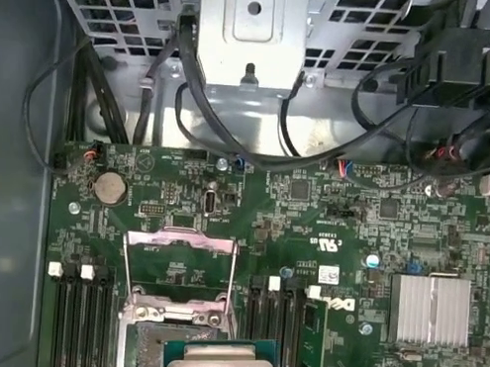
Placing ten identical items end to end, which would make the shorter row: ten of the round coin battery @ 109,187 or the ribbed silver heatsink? the round coin battery
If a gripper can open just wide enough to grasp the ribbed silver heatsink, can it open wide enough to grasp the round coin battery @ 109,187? yes
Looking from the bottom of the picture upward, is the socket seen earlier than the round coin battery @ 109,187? yes
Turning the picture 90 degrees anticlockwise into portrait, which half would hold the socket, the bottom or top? bottom
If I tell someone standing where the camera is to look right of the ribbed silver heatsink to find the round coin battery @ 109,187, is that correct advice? no
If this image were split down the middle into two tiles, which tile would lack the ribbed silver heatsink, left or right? left
